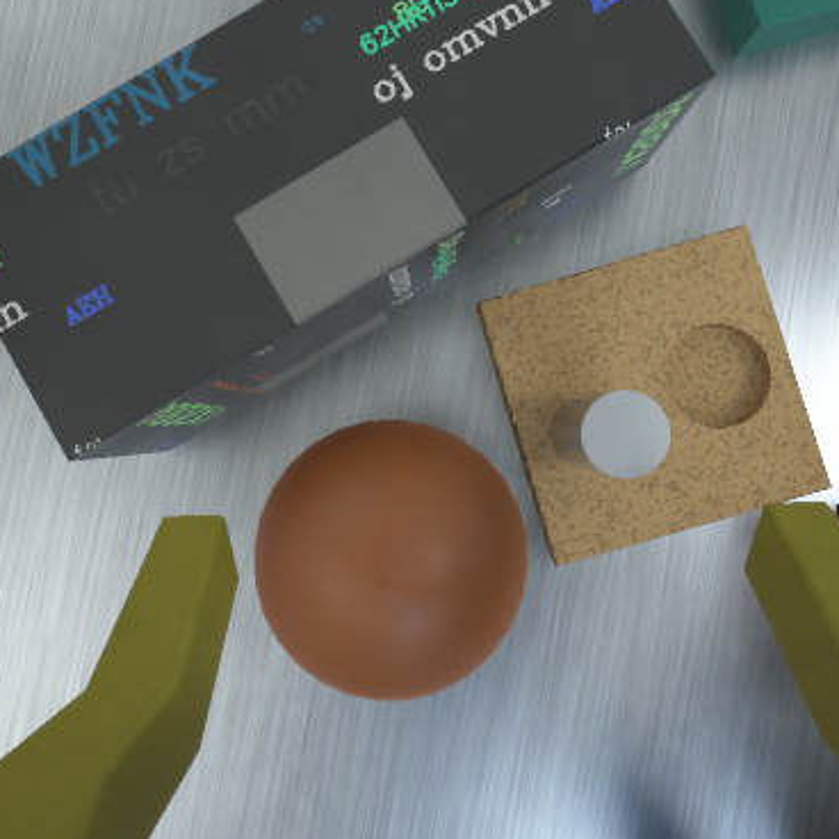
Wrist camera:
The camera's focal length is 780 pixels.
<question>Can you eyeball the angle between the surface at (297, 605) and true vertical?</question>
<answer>About 54°.</answer>
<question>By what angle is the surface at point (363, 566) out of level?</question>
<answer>About 9°.</answer>
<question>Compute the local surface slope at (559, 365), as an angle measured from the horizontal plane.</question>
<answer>About 0°.</answer>
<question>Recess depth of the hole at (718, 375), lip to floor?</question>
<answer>About 0.007 m.</answer>
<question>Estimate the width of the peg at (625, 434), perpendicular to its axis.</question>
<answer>About 0.018 m.</answer>
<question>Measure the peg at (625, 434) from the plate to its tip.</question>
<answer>About 0.046 m.</answer>
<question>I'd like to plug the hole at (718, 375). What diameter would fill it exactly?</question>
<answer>About 0.028 m.</answer>
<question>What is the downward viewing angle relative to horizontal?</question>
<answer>About 88°.</answer>
